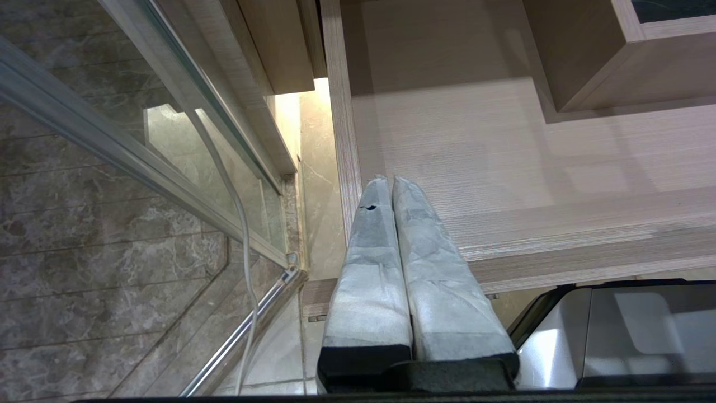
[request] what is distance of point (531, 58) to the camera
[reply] 39.4 centimetres.
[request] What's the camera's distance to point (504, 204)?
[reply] 35.1 centimetres.
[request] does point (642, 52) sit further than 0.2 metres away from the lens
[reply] Yep.
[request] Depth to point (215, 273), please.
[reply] 54.2 centimetres.
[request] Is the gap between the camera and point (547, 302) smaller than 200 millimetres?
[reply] Nope.
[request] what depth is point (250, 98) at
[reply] 38.4 centimetres.
